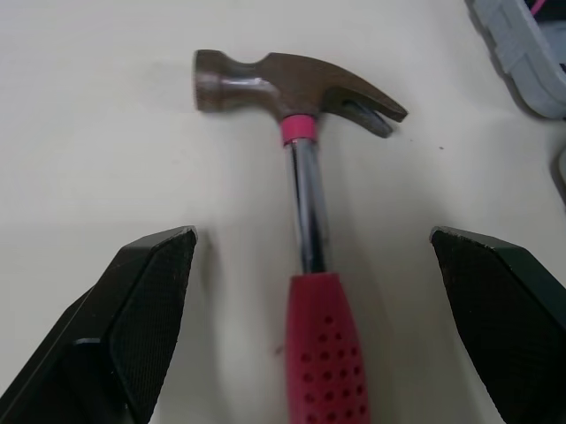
Q: Tell me the distance between the camera and the point at <333, 145>. Use centimetres.
A: 12.3 cm
Q: Give a pixel on a hammer, and its distance along the optical axis in centimetres.
A: <304, 202>, 11.0 cm
